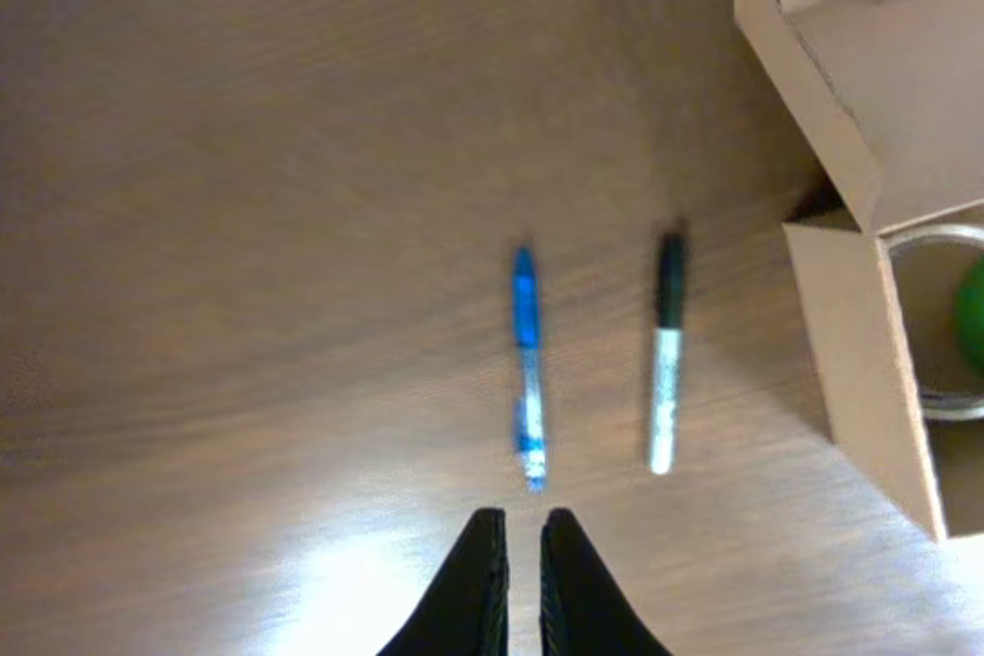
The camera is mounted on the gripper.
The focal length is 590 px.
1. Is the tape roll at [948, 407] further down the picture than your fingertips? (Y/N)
N
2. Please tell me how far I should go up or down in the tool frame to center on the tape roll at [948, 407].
down 0.080 m
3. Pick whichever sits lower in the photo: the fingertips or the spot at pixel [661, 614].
the spot at pixel [661, 614]
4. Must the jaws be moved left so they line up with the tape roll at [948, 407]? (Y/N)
N
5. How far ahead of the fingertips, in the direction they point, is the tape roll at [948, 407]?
approx. 0.158 m
